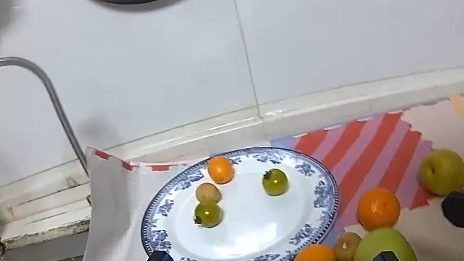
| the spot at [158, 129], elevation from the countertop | 0.066 m. |
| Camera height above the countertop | 0.220 m. |
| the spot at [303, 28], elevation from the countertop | 0.154 m. |
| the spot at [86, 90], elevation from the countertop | 0.152 m. |
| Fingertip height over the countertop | 0.120 m. |
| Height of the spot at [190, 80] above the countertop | 0.120 m. |
